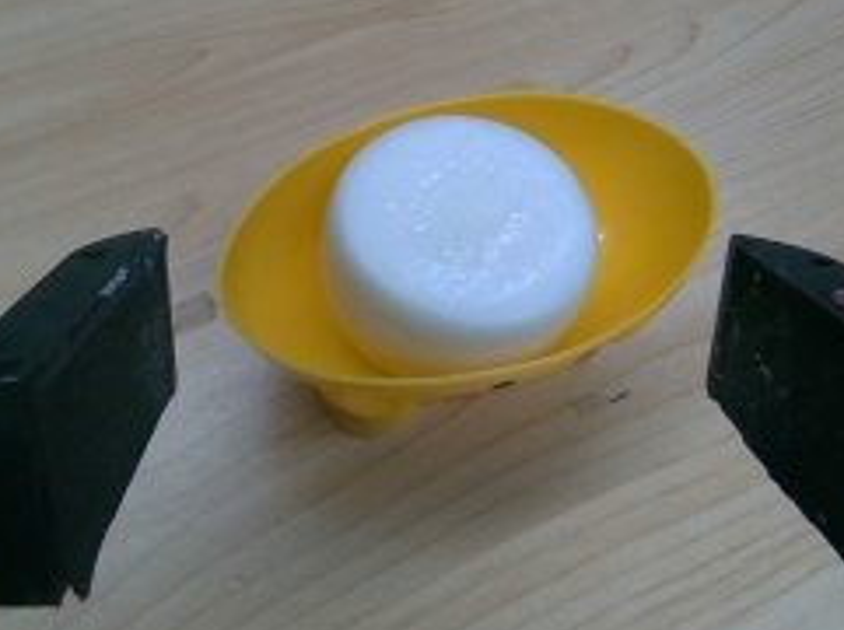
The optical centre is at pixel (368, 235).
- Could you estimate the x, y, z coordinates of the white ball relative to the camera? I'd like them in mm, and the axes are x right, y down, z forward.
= (22, 0, 173)
